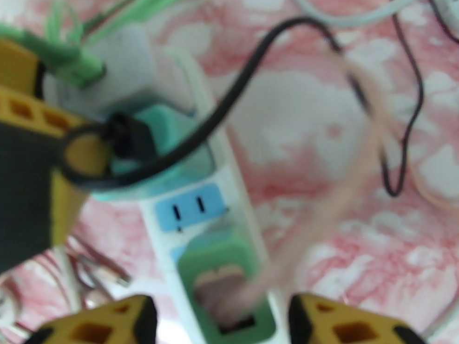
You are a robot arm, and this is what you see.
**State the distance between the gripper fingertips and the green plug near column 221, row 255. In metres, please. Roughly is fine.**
Roughly 0.02 meters

